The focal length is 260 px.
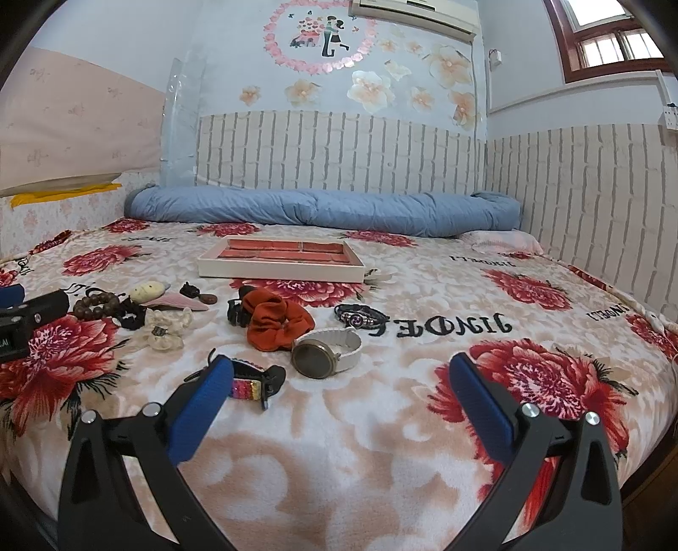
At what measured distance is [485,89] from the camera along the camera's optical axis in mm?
1231

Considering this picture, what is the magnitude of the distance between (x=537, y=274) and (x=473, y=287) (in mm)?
416

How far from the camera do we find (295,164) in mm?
1400

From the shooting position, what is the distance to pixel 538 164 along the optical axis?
3.046 ft

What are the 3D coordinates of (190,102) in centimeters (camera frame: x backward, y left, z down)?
(-118.2, 95.6, -111.9)

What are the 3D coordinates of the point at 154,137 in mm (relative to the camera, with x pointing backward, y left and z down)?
(-1105, 1114, -842)

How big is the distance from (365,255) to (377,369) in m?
0.492

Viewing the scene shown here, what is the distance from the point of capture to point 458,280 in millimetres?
571

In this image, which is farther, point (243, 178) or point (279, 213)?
point (243, 178)

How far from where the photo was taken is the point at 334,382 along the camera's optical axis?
23.8 centimetres

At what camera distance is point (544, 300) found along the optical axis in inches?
19.65

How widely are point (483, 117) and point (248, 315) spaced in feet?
6.062

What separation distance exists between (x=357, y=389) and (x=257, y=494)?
135 millimetres

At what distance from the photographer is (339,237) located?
0.927 metres

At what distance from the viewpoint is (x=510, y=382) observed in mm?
220

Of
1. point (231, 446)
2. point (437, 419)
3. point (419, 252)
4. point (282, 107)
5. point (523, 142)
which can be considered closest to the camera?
point (231, 446)

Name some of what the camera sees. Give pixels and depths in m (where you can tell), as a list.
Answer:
- bed [381,415]: 0.195 m
- watch [323,351]: 0.240 m
- orange scrunchie [275,322]: 0.282 m
- rainbow strap [249,388]: 0.189 m
- window [609,37]

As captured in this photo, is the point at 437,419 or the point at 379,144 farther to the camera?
the point at 379,144
